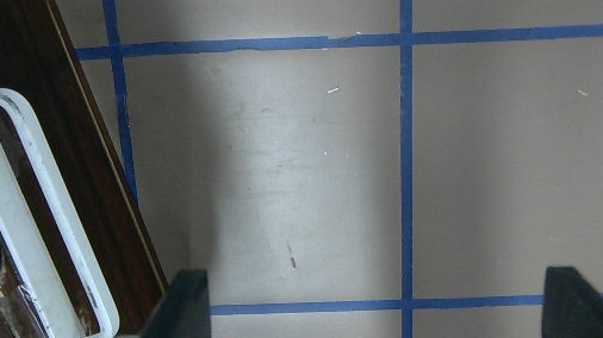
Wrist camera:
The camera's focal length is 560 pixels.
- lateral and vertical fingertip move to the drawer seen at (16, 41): Left 23.1 cm, up 6.3 cm
